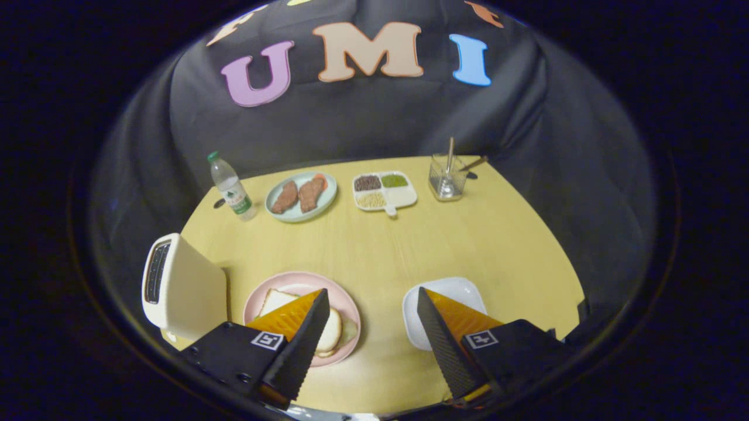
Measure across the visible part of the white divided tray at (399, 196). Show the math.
True size ≈ 16.9 cm
Opposite edges: (354, 197), (415, 191)
Apparent size = √((415 - 354)² + (197 - 191)²) = 61 px
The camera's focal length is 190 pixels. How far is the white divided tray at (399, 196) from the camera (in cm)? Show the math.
Depth = focal length · true size / apparent size = 190 · 16.9 / 61 = 52.6 cm
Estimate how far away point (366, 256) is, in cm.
37.5
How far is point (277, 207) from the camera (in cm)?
47.1
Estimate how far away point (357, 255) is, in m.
0.377
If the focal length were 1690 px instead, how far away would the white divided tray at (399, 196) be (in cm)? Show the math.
Depth = focal length · true size / apparent size = 1690 · 16.9 / 61 = 468.2 cm
